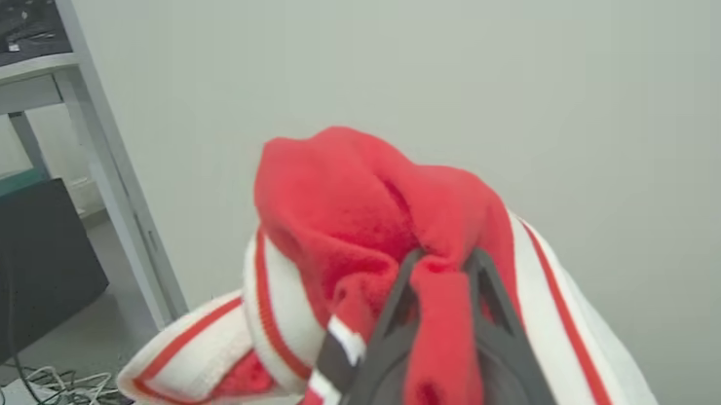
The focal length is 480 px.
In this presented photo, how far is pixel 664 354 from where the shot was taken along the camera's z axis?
1.680 ft

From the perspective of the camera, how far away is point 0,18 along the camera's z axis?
0.81 m

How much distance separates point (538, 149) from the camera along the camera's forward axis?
49.5cm

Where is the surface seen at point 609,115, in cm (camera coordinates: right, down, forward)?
(25.2, -9.1, 45.5)

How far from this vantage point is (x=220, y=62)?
60.5 centimetres

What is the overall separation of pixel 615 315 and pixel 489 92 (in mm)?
304

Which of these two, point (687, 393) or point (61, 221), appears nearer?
point (687, 393)

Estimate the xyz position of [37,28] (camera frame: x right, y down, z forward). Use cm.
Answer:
(-46.0, -25.0, 79.5)

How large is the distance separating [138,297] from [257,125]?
4.442 feet

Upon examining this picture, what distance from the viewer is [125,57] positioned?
25.60 inches

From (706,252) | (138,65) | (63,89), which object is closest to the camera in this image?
(706,252)

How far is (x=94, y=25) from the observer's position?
25.61 inches

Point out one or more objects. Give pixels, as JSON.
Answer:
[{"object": "white-striped garment", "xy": [344, 187]}]

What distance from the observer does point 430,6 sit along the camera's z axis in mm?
491

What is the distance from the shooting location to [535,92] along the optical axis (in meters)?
0.48

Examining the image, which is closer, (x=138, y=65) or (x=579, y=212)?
(x=579, y=212)

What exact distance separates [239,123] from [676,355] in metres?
0.60

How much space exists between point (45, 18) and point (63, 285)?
3.805ft
